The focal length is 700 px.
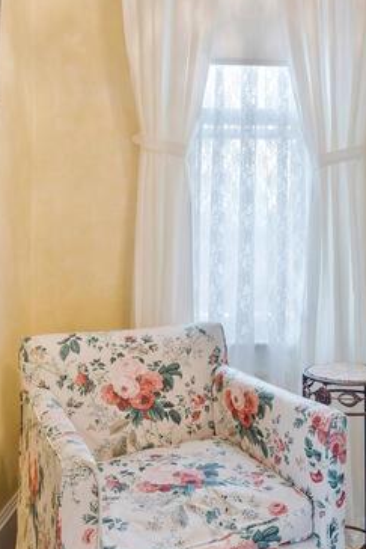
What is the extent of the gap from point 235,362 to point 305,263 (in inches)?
19.2

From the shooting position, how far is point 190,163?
2.78 m

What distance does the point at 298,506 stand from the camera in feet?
5.86

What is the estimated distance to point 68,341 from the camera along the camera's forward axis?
229cm

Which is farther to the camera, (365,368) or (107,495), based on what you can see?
(365,368)

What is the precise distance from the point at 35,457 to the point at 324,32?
1.87 meters

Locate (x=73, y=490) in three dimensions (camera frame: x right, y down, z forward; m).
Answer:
(-0.22, 0.44, 1.51)

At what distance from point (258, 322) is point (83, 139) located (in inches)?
39.9

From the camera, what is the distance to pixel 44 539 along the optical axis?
1.69 m

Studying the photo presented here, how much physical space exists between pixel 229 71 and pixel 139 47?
374 millimetres

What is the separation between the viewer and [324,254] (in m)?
2.73

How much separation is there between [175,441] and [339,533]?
670mm

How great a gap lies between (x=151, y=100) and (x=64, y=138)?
1.31 feet

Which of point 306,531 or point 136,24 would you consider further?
point 136,24

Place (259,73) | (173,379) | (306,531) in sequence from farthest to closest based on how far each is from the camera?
1. (259,73)
2. (173,379)
3. (306,531)

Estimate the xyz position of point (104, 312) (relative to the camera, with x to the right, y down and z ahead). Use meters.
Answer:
(-0.30, 0.15, 2.86)

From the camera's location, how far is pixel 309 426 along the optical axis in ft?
6.07

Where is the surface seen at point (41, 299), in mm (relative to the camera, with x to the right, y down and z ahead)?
(-552, 92, 2875)

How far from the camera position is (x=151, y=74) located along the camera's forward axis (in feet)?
8.75

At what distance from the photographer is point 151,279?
8.90ft

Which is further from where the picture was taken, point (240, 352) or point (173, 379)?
point (240, 352)

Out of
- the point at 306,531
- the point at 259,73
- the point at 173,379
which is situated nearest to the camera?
the point at 306,531

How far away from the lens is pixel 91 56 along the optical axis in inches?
110
